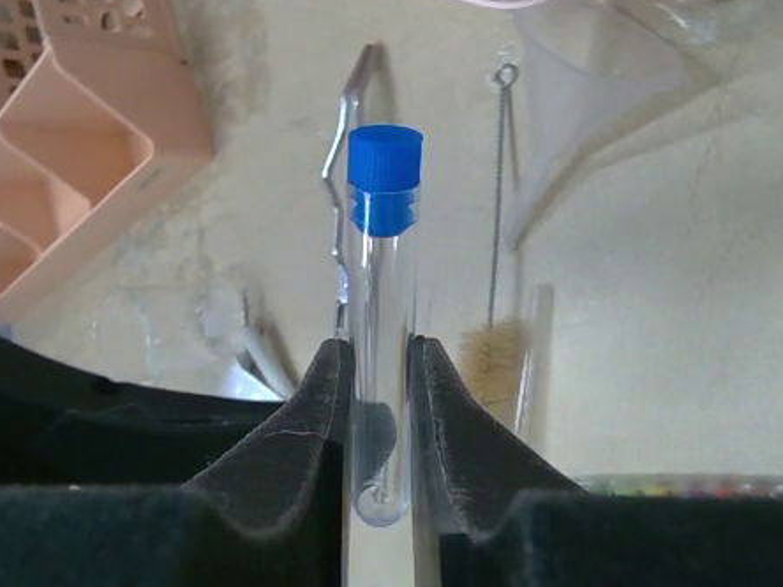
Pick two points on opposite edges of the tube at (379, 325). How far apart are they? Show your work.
True span: about 1.2 cm
Endpoints: (349, 325), (413, 326)
Apparent span = sqrt((413 - 349)^2 + (326 - 325)^2) = 64 px
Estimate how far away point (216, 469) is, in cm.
8.6
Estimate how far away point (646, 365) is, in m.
0.30
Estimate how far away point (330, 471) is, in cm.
8.5
